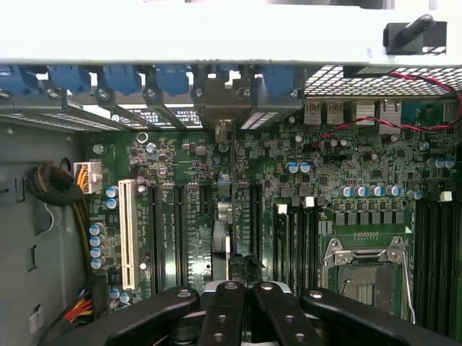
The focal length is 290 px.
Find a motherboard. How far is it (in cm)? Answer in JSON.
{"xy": [328, 213], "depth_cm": 23.9}
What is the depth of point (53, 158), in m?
0.194
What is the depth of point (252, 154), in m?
0.233
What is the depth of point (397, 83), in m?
0.165
